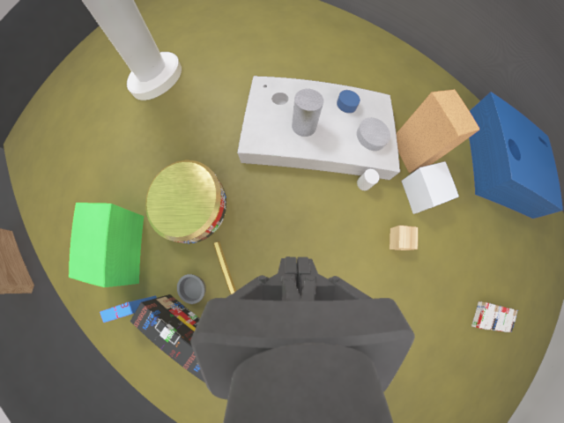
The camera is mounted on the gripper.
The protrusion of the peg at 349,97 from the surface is 1.4 centimeters.
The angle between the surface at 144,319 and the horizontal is 0 degrees.
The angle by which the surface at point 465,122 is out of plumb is 90 degrees.
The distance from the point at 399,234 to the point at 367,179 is 6.8 centimeters.
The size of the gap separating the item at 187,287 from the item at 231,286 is 2.2 centimeters.
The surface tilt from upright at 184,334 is 1 degree.
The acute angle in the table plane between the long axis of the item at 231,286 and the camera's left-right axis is 70 degrees.
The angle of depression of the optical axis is 78 degrees.
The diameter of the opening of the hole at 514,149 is 3.3 centimeters.
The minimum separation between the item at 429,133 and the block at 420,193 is 0.7 centimeters.
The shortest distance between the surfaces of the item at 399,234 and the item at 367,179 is 5.2 centimeters.
